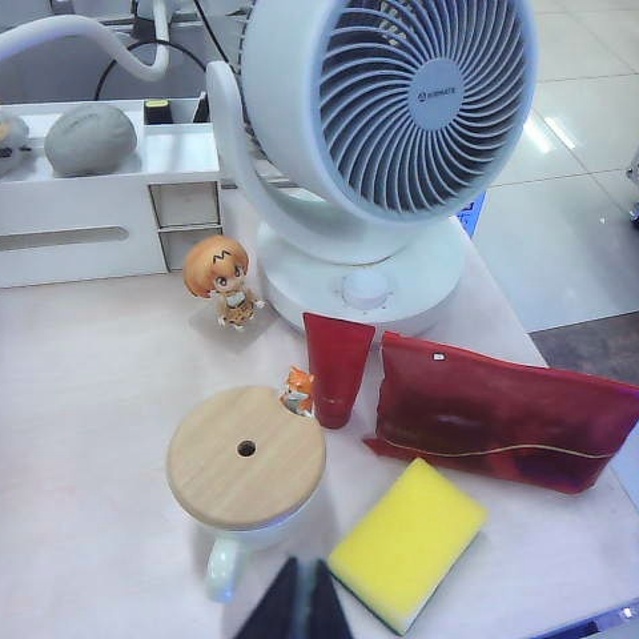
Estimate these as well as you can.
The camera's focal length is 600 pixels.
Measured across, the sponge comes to 2.6 in.
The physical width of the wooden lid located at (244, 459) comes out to 3.6 in.
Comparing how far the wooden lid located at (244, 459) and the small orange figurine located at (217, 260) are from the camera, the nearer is the wooden lid.
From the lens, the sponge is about 16.4 in away.
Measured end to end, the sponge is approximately 4.1 in.
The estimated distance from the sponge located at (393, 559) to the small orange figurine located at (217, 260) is 10.7 in.
